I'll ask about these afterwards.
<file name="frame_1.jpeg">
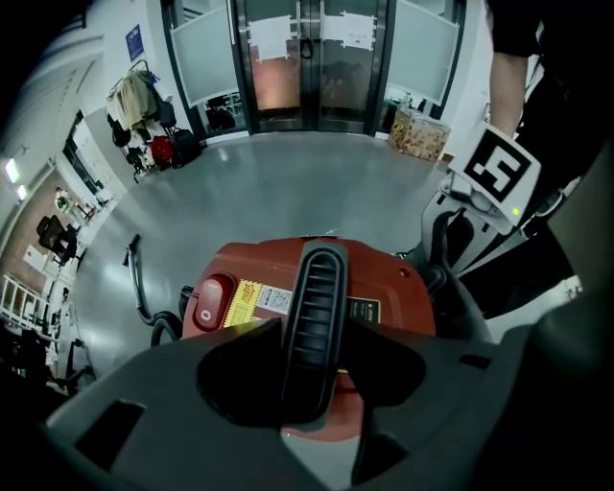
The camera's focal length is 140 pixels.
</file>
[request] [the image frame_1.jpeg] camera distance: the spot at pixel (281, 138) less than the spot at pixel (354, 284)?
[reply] nope
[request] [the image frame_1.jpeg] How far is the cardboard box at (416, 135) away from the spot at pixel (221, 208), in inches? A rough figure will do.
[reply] 80 in
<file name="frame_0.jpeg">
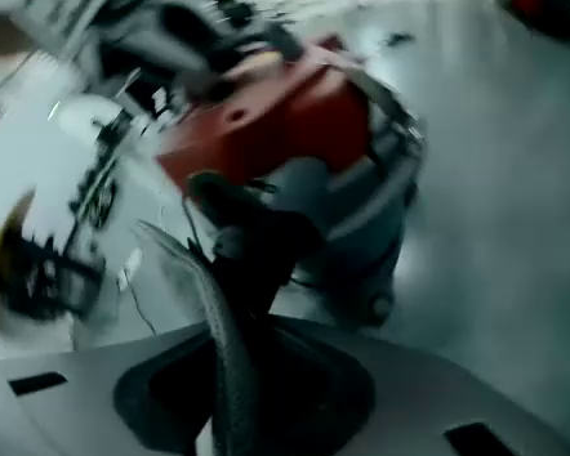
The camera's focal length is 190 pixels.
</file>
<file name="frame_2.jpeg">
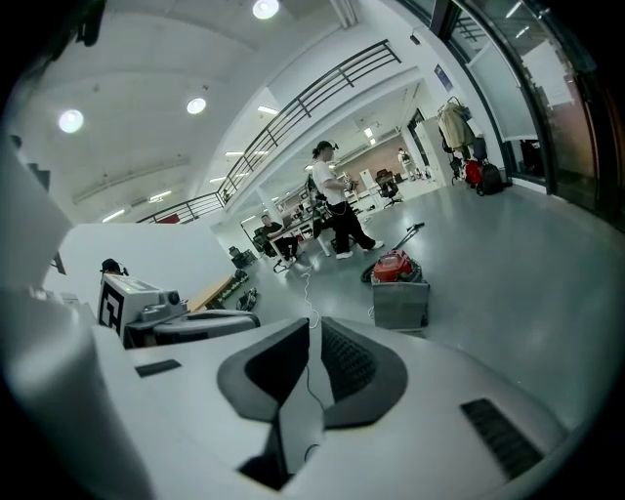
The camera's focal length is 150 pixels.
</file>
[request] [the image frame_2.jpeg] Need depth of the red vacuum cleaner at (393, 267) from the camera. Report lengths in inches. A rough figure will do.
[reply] 31 in
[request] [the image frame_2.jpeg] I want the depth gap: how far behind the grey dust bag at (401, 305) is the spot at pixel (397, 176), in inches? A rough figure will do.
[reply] 234 in
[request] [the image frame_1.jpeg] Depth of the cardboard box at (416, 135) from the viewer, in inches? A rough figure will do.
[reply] 45 in
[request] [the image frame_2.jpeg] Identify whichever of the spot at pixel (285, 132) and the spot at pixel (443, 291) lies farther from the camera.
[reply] the spot at pixel (285, 132)
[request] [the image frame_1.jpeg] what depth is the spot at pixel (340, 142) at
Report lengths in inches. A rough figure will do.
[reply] 55 in
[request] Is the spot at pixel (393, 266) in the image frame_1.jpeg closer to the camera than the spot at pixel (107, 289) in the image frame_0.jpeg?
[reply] yep
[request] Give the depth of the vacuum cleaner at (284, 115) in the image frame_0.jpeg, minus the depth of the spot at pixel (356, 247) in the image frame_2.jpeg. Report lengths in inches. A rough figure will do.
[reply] -88 in
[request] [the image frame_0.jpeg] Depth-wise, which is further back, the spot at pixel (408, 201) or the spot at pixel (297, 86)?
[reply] the spot at pixel (408, 201)
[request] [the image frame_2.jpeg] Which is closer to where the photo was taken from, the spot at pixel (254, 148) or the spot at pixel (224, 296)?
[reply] the spot at pixel (224, 296)
